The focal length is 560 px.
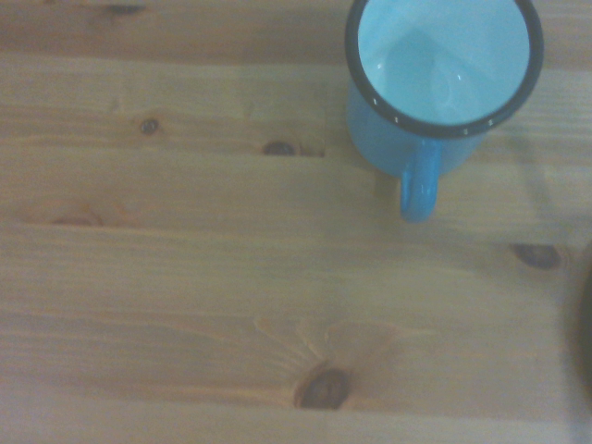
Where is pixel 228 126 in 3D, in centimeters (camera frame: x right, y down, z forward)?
(-3.9, -6.1, 33.5)

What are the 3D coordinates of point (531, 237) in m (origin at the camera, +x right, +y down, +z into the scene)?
(0.134, 0.005, 0.317)

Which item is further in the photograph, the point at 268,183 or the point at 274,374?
the point at 268,183

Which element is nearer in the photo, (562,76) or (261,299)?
(261,299)

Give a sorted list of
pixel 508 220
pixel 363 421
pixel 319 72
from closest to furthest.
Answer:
pixel 363 421 → pixel 508 220 → pixel 319 72

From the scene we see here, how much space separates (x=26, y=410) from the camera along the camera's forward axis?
304 mm

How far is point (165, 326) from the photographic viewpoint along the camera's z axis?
0.311m

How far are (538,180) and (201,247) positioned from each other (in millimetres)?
197

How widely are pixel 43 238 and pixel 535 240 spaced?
0.915ft

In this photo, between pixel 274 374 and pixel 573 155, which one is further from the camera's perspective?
pixel 573 155

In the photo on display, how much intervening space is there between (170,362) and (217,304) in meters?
0.040

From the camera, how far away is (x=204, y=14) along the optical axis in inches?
13.85

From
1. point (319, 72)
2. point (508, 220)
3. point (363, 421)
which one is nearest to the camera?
point (363, 421)

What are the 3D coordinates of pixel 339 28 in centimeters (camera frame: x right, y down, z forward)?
(2.8, -12.4, 34.8)

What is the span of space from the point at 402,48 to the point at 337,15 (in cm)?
4.9

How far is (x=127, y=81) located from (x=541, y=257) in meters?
0.263

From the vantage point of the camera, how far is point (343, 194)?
32.5cm

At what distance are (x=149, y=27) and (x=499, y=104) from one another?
0.216 metres

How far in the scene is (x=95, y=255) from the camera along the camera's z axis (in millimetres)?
320

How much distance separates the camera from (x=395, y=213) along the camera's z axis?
0.321 metres

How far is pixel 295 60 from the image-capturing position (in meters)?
0.343

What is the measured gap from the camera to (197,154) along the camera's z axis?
0.332 metres

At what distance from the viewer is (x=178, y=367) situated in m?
0.306
